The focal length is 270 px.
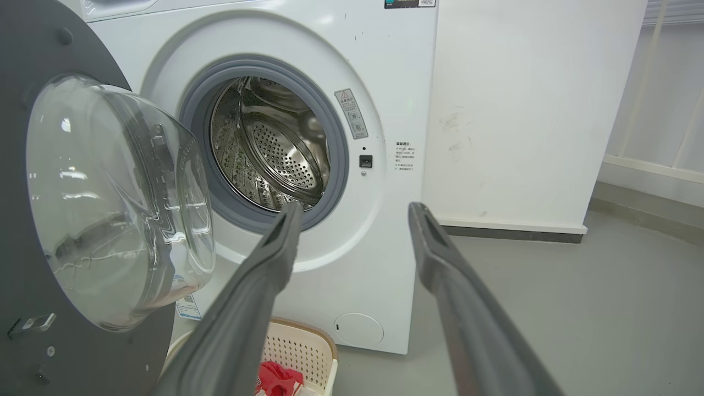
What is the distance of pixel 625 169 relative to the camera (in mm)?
1336

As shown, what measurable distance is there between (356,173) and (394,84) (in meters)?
0.161

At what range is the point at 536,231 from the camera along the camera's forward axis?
105.5 centimetres

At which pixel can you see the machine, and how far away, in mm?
(396, 66), 391 mm

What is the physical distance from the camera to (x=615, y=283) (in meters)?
0.841

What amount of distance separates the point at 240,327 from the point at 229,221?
0.572 meters

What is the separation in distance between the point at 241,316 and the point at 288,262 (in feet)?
0.084

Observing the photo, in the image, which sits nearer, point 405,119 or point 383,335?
point 405,119

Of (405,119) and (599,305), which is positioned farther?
(599,305)

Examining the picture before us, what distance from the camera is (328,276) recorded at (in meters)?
0.574

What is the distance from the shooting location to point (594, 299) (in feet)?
2.580

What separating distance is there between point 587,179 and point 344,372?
104.3 cm

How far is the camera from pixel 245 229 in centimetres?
58.7

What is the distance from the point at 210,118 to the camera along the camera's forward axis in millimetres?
556

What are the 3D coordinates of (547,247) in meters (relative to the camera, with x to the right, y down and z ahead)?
(0.767, 0.198, 1.038)

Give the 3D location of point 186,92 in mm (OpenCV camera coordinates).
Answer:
(-297, -190, 492)

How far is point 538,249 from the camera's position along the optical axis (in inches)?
40.39

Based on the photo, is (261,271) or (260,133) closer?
(261,271)
